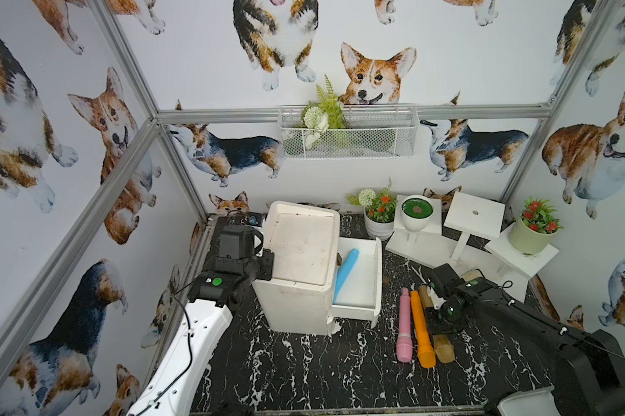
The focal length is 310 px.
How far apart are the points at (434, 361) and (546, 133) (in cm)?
79.4
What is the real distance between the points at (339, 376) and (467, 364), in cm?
35.8
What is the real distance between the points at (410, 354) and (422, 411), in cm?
13.9
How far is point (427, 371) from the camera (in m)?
0.86
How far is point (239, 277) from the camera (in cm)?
56.7
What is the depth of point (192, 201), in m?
1.17
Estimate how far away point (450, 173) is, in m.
1.15
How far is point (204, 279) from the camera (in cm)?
52.4
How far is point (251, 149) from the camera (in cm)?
104.6
